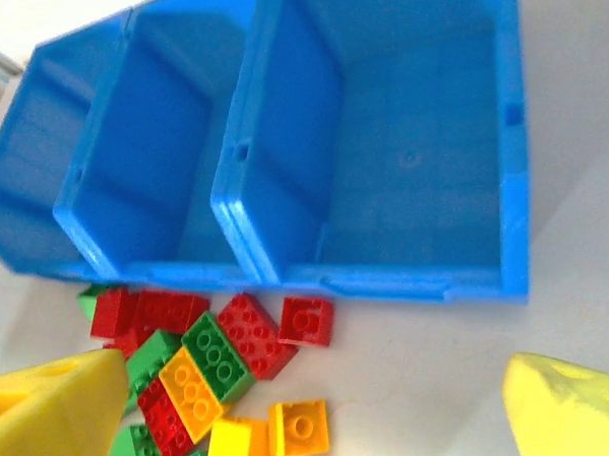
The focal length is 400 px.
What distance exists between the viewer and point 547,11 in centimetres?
29.9

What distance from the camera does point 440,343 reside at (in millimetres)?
253

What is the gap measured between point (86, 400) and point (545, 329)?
0.240 m

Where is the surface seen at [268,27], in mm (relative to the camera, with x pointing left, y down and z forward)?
(23, -132, 261)

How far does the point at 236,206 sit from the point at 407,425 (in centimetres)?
17.0

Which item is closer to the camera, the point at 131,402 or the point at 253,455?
the point at 253,455

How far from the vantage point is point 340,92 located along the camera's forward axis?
1.136ft

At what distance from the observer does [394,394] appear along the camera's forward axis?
10.05 inches

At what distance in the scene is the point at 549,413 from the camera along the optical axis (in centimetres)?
7.7

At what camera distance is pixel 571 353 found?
0.221 m

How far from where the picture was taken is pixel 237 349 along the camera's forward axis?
295 mm

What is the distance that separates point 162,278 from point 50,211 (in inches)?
7.84

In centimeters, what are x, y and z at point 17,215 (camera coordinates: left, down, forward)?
(28.4, -1.2, 39.6)

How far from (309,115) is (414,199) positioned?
0.325ft

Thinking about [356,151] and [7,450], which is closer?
[7,450]

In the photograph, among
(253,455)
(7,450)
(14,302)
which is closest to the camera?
(7,450)

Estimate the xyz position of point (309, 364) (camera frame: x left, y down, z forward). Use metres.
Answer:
(-0.004, 0.098, 0.288)

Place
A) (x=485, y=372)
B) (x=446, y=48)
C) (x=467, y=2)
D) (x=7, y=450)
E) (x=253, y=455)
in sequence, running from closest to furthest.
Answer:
(x=7, y=450) < (x=485, y=372) < (x=253, y=455) < (x=467, y=2) < (x=446, y=48)

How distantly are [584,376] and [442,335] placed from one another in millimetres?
185

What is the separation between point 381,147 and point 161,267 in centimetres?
19.7

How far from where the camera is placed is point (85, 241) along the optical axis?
0.304m

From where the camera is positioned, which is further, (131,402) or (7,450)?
(131,402)

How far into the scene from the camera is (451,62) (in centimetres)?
31.6
